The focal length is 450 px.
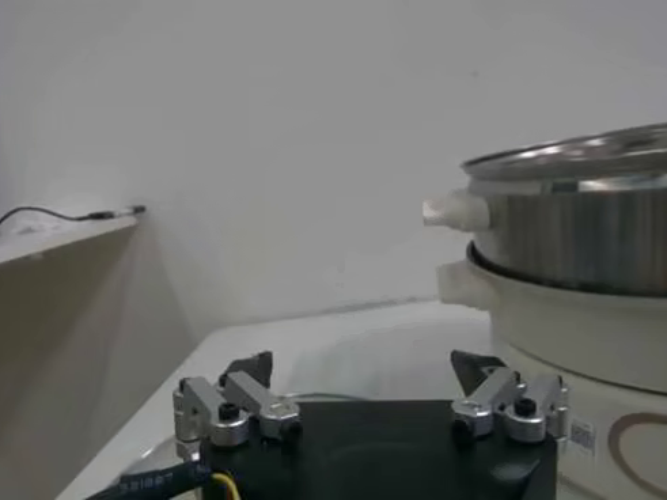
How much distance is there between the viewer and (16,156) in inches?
30.26

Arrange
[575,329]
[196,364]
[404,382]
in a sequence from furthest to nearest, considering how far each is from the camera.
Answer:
[196,364] > [404,382] > [575,329]

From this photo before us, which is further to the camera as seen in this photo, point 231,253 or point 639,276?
point 231,253

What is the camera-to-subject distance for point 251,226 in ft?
2.42

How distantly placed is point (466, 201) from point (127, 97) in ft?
2.06

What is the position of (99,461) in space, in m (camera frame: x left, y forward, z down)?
(0.232, 0.438, 0.209)

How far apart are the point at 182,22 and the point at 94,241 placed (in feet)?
1.28

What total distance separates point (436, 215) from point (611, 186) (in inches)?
4.54

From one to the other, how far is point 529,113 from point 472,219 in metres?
0.43

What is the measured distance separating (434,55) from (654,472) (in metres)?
0.57

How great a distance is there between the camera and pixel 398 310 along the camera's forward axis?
696 millimetres

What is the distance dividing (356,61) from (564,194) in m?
0.50

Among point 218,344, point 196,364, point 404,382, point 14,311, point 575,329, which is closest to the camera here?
point 575,329

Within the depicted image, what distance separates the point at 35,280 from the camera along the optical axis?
0.81 meters

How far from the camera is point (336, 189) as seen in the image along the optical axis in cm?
70.7

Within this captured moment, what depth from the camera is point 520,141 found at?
2.159ft

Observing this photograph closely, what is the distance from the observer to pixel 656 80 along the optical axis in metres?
0.62

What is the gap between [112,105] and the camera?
72.9 cm

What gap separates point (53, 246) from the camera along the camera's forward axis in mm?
562

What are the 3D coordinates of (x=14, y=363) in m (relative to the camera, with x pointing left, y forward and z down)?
(0.615, 0.855, 0.218)

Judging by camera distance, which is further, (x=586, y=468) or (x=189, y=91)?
(x=189, y=91)

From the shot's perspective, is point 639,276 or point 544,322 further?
point 544,322

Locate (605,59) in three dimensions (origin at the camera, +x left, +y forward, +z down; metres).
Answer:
(-0.381, 0.625, -0.267)
